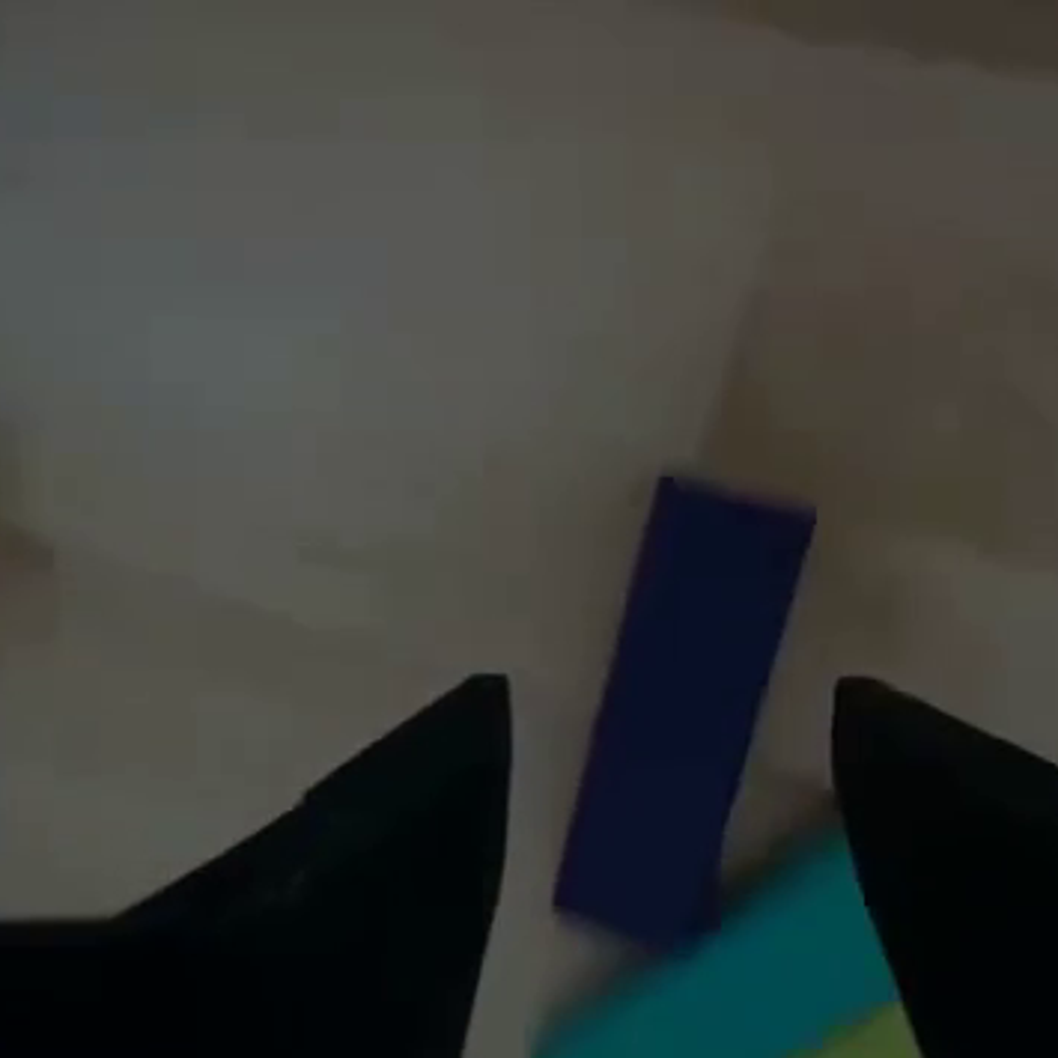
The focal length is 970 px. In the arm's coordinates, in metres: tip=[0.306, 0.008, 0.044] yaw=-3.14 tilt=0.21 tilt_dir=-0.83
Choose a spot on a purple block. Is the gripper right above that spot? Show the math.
Purple block: at (678, 707)
Where the gripper would land: (692, 612)
Error right in the image ~ -0.002 m
Error up in the image ~ -0.015 m
Image right, in the arm's axes = (cos(yaw), sin(yaw)) = (cos(-3.14), sin(-3.14)) = (-1.000, -0.002)
Image up, in the arm's axes = (-sin(yaw), cos(yaw)) = (0.002, -1.000)
Move = error right * image right + error up * image up = -0.002 * (-1.000, -0.002) + (-0.015) * (0.002, -1.000) = (0.002, 0.015) m
Target = tip + move = (0.306, 0.008) + (0.002, 0.015) = (0.308, 0.023) m
Length of the move = sqrt(0.002**2 + 0.015**2) = 0.015 m
Lined up (within 0.02 m)? 0.015 < 0.02, so yes
